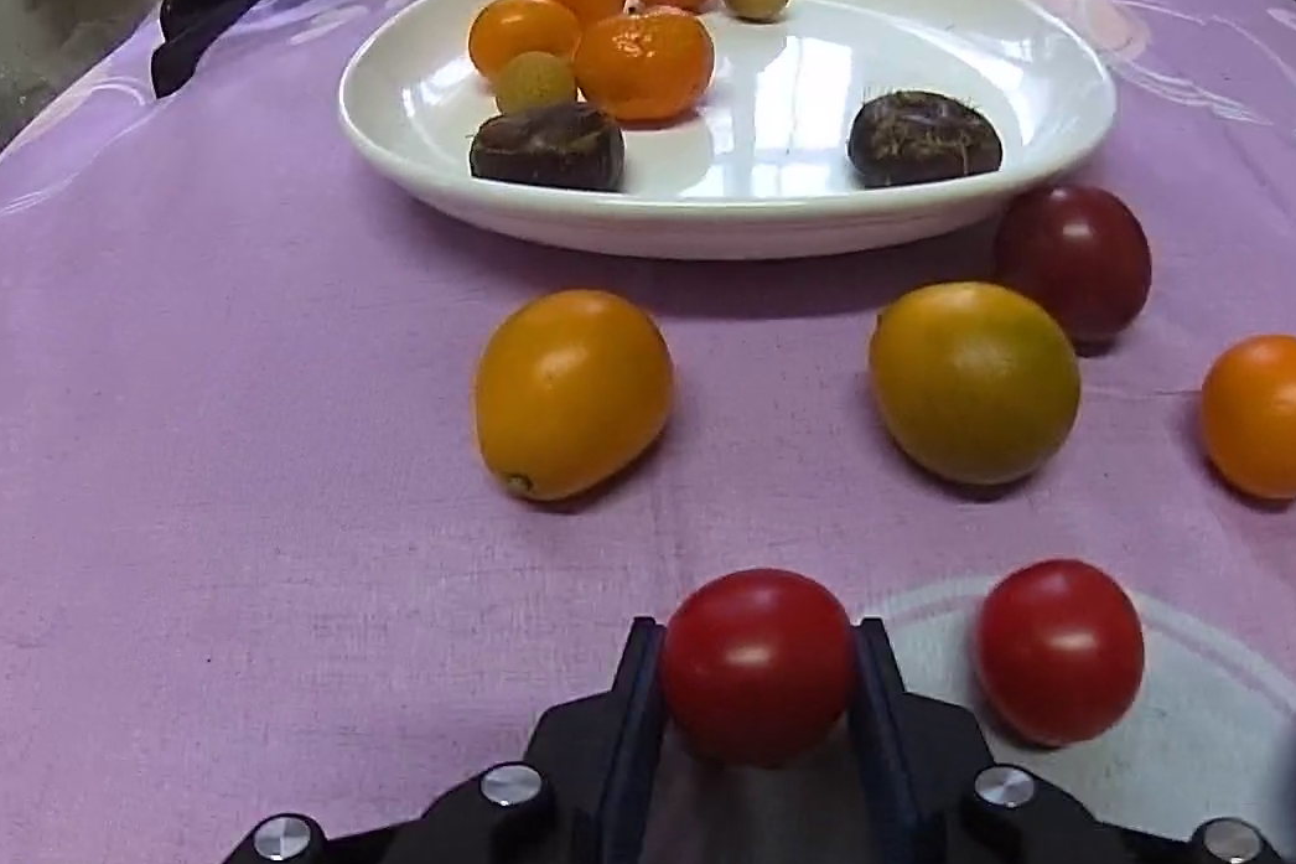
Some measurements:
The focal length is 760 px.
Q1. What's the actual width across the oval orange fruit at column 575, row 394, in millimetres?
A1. Probably around 39 mm.

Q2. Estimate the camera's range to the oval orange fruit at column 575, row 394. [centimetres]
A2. I'd estimate 12.8 cm.

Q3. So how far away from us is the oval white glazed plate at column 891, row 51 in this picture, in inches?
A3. Estimated at 10.5 in.

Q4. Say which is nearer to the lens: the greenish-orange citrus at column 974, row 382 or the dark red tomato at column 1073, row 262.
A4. The greenish-orange citrus is closest.

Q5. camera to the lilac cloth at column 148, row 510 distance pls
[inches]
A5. It's roughly 5.4 in from the lens.

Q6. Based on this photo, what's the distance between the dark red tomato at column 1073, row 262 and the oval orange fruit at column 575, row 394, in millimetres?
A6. Estimated: 111 mm.

